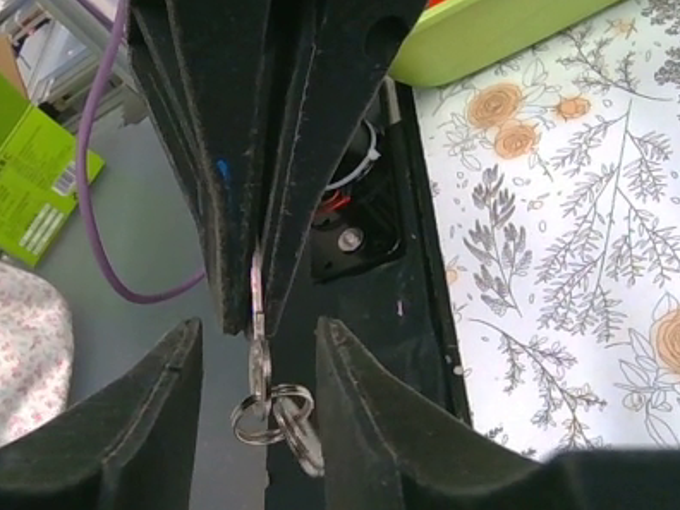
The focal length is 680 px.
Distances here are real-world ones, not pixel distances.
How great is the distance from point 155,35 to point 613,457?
13.4cm

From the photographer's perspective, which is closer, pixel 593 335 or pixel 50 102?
pixel 593 335

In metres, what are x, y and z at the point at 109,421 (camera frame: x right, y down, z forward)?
(-0.030, 0.022, 0.085)

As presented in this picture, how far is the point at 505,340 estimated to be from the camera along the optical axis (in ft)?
1.242

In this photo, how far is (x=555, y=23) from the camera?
46.7 centimetres

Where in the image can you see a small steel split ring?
[265, 419]

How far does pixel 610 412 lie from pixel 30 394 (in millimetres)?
435

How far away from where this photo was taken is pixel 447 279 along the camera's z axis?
0.422 metres

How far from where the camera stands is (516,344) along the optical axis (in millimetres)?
374

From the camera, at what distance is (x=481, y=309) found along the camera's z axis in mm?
397

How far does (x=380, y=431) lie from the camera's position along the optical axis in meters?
0.085

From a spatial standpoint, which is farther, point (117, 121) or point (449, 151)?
point (117, 121)

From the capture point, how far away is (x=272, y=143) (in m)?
0.134

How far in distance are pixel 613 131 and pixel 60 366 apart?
454 mm

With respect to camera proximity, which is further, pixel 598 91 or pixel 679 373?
pixel 598 91

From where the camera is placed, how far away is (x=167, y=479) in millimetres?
89

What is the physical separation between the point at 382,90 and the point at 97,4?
0.361 meters

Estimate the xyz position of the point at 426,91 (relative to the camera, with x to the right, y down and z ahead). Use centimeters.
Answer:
(6.5, -12.5, 52.5)
